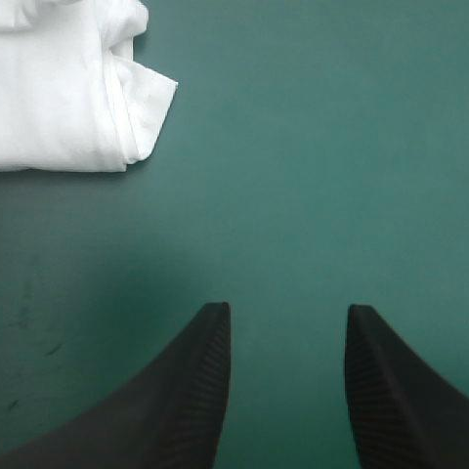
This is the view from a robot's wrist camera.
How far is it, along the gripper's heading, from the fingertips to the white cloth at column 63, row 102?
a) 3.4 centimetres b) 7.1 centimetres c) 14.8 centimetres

c) 14.8 centimetres

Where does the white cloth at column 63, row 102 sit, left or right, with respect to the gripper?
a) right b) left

b) left

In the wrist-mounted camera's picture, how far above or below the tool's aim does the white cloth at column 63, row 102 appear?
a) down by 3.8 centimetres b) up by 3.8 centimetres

b) up by 3.8 centimetres

